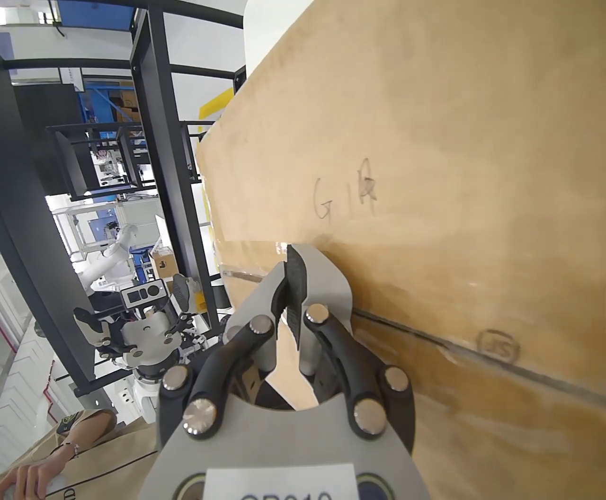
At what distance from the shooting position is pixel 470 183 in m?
0.07

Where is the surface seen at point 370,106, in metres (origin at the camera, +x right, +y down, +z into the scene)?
(0.028, -0.054, 0.082)

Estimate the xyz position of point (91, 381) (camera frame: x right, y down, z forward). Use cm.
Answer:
(-46.2, 28.9, 49.3)

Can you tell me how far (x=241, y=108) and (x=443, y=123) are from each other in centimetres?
12.0

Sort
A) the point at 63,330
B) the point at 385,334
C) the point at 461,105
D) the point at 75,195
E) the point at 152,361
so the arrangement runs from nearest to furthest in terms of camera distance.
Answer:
the point at 461,105 → the point at 385,334 → the point at 152,361 → the point at 63,330 → the point at 75,195

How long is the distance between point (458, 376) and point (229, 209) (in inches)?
6.98

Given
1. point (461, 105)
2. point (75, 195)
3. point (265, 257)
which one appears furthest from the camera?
point (75, 195)

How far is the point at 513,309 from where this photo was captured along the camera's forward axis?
0.211 feet

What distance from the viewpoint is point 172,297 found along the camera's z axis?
12.33 inches

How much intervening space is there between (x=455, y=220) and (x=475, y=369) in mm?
52

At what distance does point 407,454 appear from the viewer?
5.1 centimetres

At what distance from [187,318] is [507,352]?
0.32 meters

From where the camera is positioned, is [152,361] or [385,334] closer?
[385,334]

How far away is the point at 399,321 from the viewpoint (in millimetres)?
96

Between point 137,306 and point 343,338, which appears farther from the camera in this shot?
point 137,306

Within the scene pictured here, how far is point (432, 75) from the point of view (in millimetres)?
65

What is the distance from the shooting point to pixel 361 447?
0.05m

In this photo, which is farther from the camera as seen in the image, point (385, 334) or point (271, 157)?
point (271, 157)

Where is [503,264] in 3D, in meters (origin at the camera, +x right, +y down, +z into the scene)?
(0.060, 0.004, 0.064)

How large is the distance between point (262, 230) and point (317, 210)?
0.05 m

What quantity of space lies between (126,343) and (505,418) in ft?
1.17

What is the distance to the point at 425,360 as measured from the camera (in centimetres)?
9.1

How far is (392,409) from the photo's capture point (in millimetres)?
61
